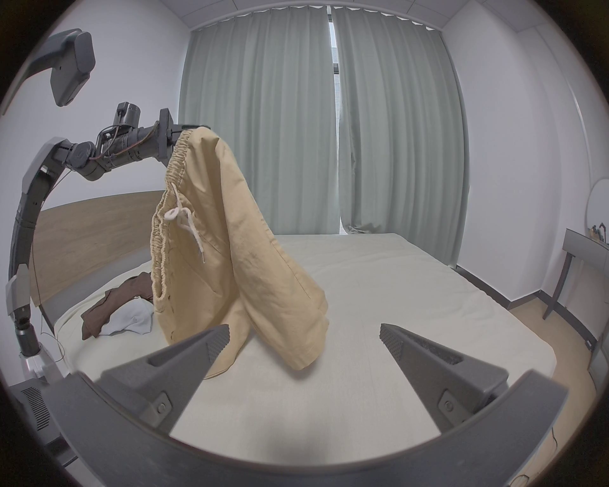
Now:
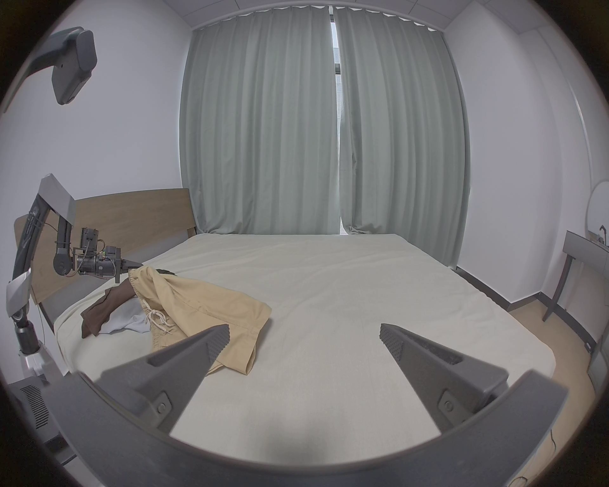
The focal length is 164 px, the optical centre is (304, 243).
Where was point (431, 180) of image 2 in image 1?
[430, 179]
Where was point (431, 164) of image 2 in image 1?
[430, 163]
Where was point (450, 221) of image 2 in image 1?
[450, 219]
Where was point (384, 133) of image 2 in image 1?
[383, 132]
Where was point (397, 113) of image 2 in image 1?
[396, 113]
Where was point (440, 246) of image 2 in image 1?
[440, 244]
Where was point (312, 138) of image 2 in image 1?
[311, 137]
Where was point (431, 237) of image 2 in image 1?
[430, 235]
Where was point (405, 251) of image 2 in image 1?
[405, 250]
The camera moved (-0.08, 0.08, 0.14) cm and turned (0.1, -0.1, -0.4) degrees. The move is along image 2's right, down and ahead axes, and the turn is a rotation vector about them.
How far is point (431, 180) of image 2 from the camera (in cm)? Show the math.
Match in image 1: (430, 179)
Lens distortion: too large to triangulate
Estimated depth: about 120.8 cm
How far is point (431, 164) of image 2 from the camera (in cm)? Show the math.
Match in image 1: (430, 163)
Lens distortion: too large to triangulate
Estimated depth: about 116.0 cm
